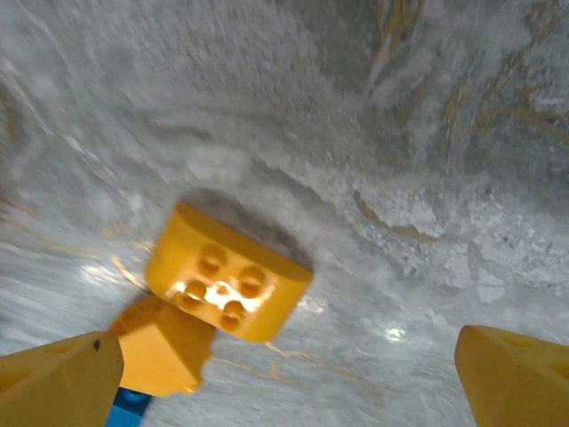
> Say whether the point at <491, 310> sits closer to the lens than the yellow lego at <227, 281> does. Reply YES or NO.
NO.
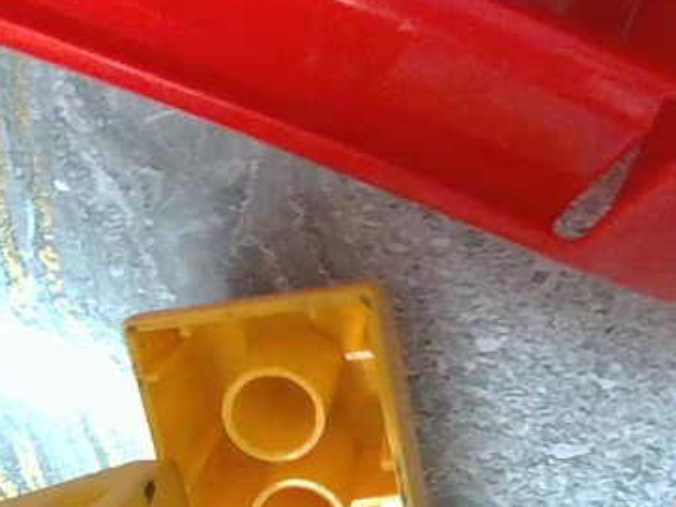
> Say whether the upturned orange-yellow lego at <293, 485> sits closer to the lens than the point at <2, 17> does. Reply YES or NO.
NO.
